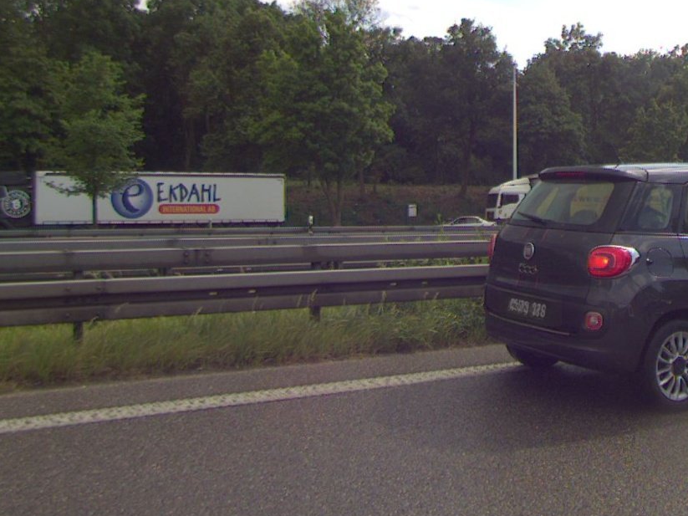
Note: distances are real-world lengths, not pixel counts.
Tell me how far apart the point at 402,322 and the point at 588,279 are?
2562mm

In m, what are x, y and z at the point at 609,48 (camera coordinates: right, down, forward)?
(24.07, -18.12, 71.05)

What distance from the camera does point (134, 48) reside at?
223 ft

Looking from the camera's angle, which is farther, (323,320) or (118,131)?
(118,131)

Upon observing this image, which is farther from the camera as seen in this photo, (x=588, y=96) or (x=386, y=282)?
(x=588, y=96)

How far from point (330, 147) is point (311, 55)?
14.2 ft

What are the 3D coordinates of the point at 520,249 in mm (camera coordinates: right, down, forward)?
(1283, -50, 5880)

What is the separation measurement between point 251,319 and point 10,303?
1794mm

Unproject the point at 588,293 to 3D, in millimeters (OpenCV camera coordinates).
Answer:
(1595, 225, 5221)

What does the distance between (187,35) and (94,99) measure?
26857mm

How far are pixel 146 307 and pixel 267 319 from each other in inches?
38.5

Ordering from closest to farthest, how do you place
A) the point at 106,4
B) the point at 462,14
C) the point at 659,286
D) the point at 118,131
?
the point at 659,286 → the point at 118,131 → the point at 106,4 → the point at 462,14

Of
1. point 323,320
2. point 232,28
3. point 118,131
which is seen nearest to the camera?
point 323,320

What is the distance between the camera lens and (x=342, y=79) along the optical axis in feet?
131

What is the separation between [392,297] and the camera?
8207 millimetres

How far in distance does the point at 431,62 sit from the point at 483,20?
6.80m

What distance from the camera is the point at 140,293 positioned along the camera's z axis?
22.8 feet

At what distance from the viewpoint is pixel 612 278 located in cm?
519

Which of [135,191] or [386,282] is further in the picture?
[135,191]

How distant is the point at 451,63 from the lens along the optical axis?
67.5 metres

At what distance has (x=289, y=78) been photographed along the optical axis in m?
37.0

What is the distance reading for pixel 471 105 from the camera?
6636 centimetres

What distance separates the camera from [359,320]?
7370mm
